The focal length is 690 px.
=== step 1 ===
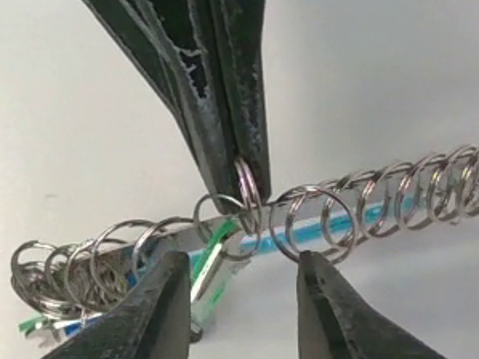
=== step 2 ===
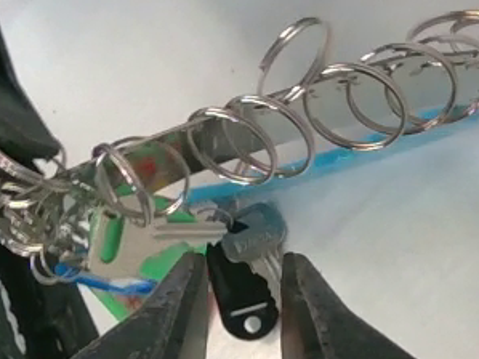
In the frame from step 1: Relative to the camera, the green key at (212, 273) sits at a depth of 7.2 inches.
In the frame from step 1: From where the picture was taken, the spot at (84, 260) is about 7.3 inches away.
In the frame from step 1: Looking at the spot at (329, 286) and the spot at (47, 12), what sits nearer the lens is the spot at (329, 286).
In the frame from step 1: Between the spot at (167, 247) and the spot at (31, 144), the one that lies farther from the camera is the spot at (31, 144).
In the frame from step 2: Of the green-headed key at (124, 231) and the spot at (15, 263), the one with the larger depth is the spot at (15, 263).
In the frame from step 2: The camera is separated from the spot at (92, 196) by 6.9 inches.
